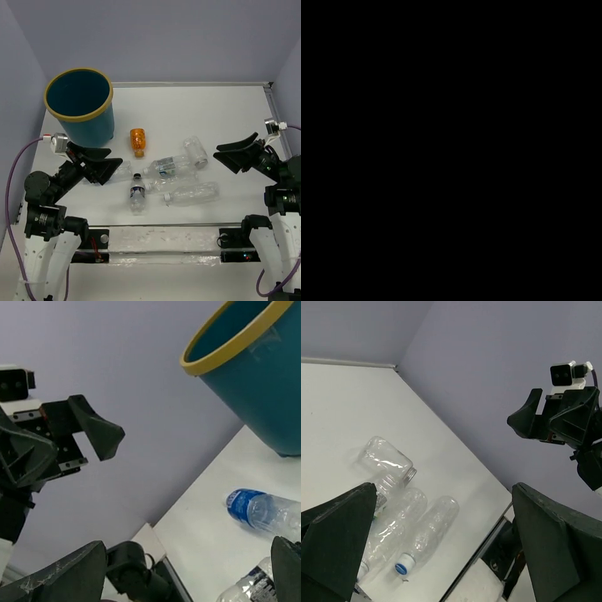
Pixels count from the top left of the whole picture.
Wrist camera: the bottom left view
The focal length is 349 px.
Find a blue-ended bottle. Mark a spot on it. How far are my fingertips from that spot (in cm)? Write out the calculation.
Where the fingertips would meet: pixel (188, 542), depth ≈ 14.9 cm
Blue-ended bottle: pixel (269, 508), depth ≈ 58.5 cm
Ahead = object depth - fingertip depth = 58.5 - 14.9 = 43.6 cm
Right of the fingertips ≈ 12.0 cm
Down from the fingertips ≈ 0.1 cm
Distance = √(ahead² + right² + down²) = √(43.6² + 12.0² + 0.1²) = 45.2 cm
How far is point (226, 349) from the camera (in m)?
0.490
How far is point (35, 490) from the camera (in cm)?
52.9
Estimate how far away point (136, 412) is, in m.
0.835
